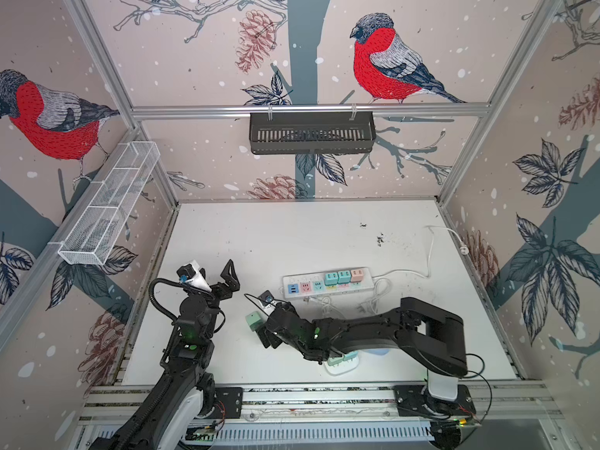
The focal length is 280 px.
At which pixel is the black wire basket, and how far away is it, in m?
(271, 133), 0.956 m
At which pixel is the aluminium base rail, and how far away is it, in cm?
(286, 400), 76.5 cm
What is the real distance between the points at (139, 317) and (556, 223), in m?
1.23
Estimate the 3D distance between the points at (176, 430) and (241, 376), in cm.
27.1
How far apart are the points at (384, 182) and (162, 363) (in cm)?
102.8
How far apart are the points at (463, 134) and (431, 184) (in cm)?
23.9
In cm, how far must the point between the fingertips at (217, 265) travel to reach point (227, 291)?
10.7
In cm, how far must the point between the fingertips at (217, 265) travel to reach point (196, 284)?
11.3
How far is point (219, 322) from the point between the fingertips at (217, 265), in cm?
15.9
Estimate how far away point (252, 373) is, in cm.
80.1
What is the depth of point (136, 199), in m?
0.81
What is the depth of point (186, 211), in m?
1.22
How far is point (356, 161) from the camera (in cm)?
114.1
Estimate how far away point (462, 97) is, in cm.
93.0
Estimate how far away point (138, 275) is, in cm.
103.2
